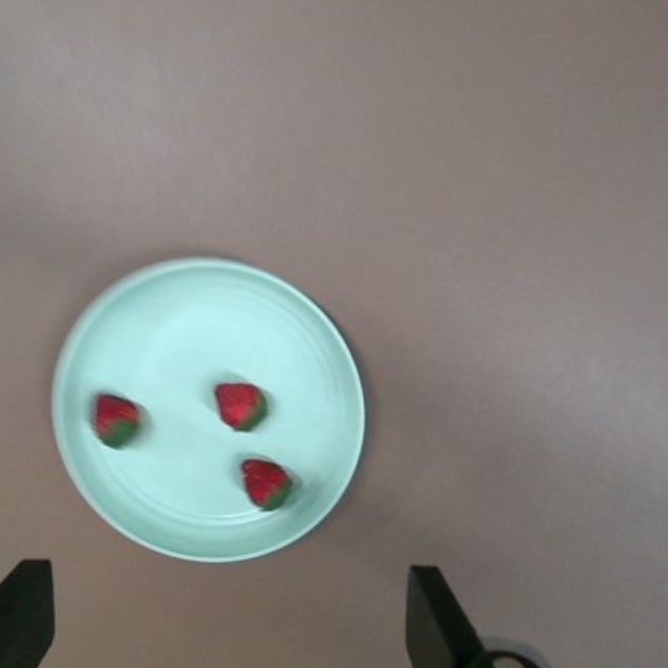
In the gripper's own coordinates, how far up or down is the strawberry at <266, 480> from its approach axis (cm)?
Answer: 2.9 cm down
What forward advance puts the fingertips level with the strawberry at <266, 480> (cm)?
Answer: About 22.7 cm
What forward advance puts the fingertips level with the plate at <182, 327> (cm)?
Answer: About 23.8 cm
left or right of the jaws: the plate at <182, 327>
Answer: Left
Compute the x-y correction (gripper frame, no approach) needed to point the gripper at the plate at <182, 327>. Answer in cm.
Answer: 4.7 cm left and 7.1 cm up
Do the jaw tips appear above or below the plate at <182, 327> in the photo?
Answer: Below
